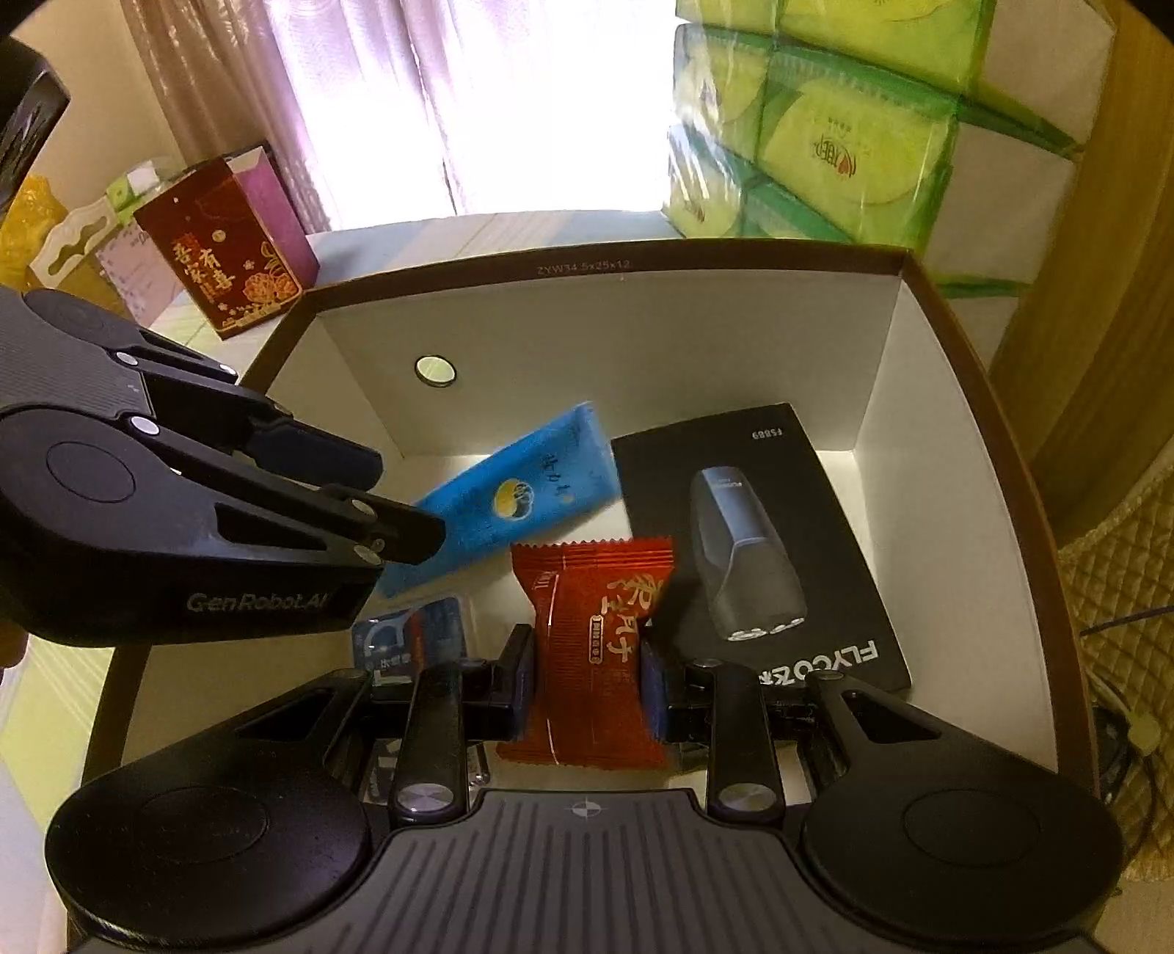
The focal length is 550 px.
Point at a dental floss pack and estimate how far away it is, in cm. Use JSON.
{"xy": [408, 638], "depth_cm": 20.0}
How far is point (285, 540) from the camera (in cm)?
9.3
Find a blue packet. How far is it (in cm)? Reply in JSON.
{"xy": [513, 492], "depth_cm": 23.8}
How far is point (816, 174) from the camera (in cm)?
20.7
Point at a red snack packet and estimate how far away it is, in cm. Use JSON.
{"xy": [594, 638], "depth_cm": 13.3}
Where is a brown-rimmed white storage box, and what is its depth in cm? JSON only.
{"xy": [602, 267], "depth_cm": 18.4}
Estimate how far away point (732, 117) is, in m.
0.255
